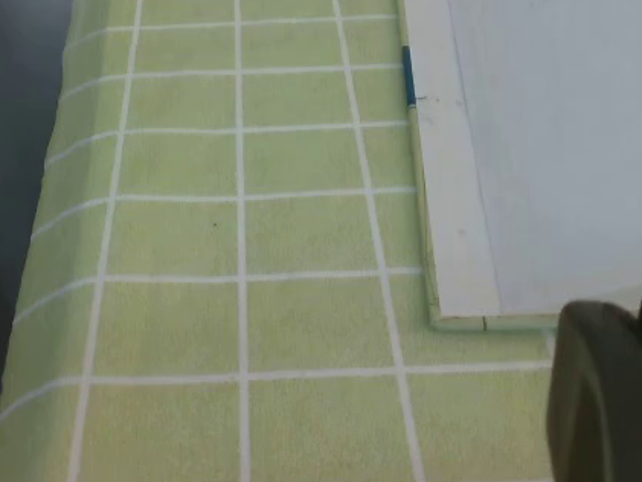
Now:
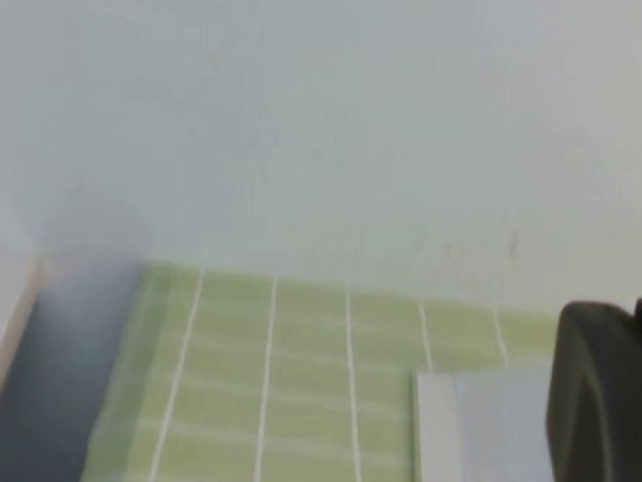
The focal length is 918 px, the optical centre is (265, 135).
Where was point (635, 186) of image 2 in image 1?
out of view
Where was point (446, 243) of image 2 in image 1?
out of view
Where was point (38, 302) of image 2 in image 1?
out of view
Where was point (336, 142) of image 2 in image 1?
out of view
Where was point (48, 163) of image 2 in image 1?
out of view
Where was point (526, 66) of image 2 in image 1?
out of view
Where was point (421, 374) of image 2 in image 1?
out of view
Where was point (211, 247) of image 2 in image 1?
out of view
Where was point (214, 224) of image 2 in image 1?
out of view
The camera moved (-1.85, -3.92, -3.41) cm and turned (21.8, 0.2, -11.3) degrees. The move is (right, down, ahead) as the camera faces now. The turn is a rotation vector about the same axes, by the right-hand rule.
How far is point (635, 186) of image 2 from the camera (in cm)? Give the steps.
Match in image 1: out of view, so can't triangulate
Depth by eye ≈ 58.6 cm
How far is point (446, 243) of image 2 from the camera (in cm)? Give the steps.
Match in image 1: out of view, so can't triangulate
Depth by eye ≈ 61.0 cm
